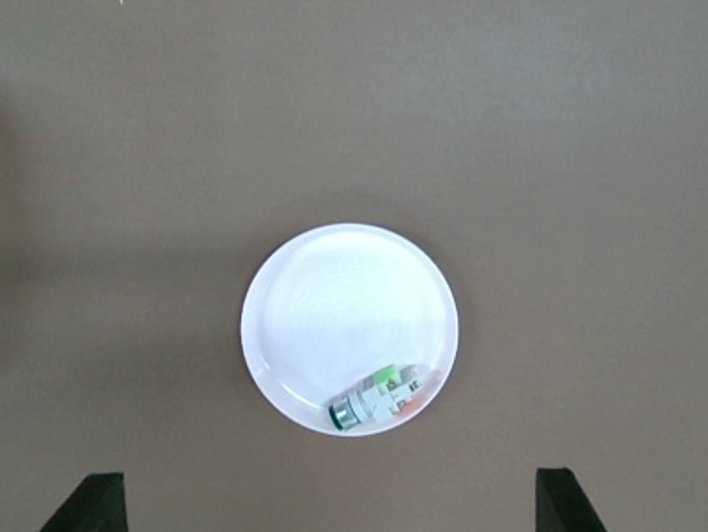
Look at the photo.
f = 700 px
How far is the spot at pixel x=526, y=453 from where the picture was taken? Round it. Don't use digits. sixty-three centimetres
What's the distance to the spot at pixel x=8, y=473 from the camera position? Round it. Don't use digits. sixty-five centimetres
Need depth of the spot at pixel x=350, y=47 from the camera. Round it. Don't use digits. fifty-seven centimetres
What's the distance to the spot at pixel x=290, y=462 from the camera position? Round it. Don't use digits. sixty-four centimetres
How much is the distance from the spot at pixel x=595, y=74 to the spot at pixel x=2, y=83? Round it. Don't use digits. fifty centimetres
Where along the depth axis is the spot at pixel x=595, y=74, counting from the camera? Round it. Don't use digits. fifty-seven centimetres
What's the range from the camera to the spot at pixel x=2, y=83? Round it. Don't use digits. fifty-nine centimetres
